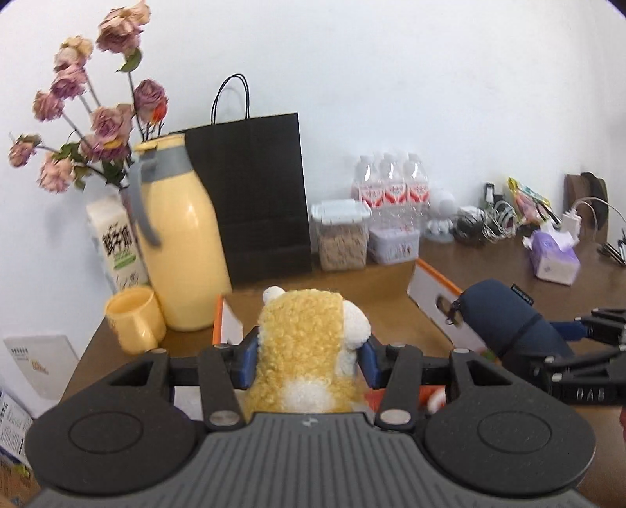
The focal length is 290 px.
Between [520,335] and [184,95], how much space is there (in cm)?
70.8

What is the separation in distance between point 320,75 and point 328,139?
15.4 cm

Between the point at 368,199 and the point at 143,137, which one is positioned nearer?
the point at 143,137

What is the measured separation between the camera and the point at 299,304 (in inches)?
4.87

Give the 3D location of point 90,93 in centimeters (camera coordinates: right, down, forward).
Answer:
(-52.2, -39.7, 45.6)

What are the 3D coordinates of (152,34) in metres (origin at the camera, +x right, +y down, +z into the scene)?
(-0.361, -0.515, 0.438)

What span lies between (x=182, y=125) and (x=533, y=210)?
0.988m

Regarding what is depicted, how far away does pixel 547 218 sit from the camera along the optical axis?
0.687 meters

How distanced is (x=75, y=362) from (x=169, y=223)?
0.801 meters

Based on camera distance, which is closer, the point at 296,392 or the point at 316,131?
the point at 296,392

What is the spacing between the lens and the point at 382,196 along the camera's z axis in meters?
0.654

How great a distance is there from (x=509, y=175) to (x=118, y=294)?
1077mm

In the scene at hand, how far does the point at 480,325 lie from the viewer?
0.795 ft

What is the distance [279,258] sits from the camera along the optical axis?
59.5cm

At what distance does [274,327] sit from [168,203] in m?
0.346

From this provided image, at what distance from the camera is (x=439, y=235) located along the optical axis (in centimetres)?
72.3

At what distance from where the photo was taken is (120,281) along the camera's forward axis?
1.554ft

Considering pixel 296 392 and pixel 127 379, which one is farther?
pixel 296 392

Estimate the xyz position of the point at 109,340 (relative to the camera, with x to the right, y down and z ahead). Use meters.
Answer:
(-0.369, 0.148, 0.429)

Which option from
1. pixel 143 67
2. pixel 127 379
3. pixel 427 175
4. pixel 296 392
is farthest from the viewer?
pixel 427 175

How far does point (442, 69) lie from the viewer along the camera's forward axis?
0.593m

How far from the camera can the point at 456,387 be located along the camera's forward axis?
74 millimetres

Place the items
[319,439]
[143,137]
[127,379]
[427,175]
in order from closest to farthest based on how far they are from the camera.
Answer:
[319,439]
[127,379]
[143,137]
[427,175]
